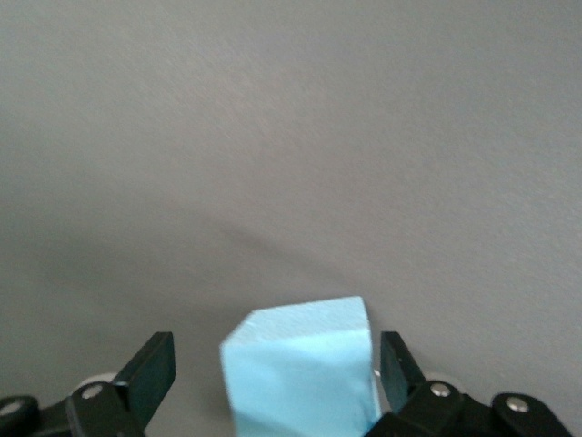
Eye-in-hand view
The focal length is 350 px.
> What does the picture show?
A pale blue block sits between the two black jaws of a gripper, against a plain grey surface.
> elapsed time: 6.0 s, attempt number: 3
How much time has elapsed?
6.0 s
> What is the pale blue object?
A block
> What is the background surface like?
Plain, smooth and grey
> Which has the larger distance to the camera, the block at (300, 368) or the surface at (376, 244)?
the surface at (376, 244)
